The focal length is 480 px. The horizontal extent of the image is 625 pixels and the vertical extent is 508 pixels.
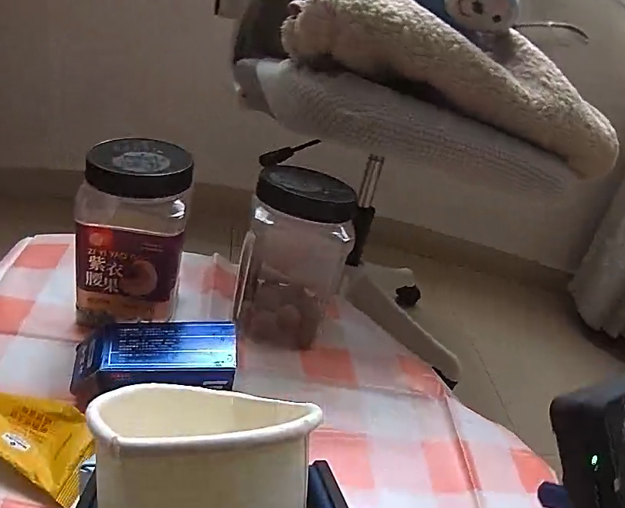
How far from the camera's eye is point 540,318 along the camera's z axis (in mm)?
1371

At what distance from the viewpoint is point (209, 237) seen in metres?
1.21

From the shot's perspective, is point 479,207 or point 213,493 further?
point 479,207

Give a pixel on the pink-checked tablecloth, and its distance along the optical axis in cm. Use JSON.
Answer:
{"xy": [385, 421], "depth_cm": 41.4}

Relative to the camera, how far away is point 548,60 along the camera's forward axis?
608 millimetres

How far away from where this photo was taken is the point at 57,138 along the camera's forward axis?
1.15m

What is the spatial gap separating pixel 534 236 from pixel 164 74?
4.065ft

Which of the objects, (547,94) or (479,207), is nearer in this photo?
(547,94)

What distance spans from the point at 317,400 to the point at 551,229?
1392mm

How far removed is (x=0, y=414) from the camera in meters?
0.29

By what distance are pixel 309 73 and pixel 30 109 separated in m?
0.95

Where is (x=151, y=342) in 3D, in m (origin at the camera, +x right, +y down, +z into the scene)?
(-0.126, 0.068, 0.356)

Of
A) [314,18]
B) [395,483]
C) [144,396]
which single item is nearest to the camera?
[144,396]

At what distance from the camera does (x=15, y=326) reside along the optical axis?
0.39 m

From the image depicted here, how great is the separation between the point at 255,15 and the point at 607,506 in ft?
2.70

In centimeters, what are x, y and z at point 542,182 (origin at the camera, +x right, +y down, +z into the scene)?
(31.8, -11.2, 59.9)

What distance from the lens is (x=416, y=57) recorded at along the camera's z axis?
50.6 cm

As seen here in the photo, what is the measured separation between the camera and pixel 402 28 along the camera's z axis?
487 mm
